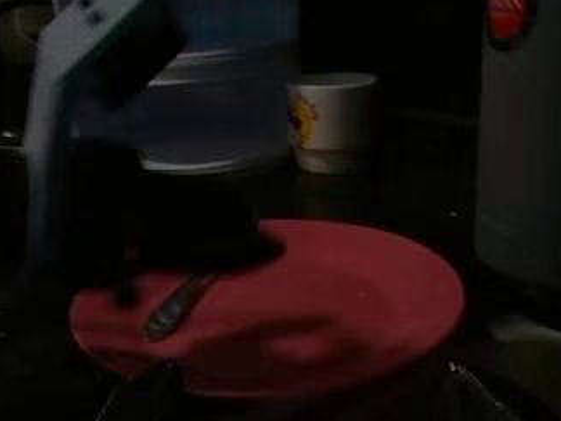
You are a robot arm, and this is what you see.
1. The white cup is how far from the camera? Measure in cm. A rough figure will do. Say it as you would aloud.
sixty-two centimetres
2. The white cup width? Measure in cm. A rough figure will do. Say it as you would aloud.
seven centimetres
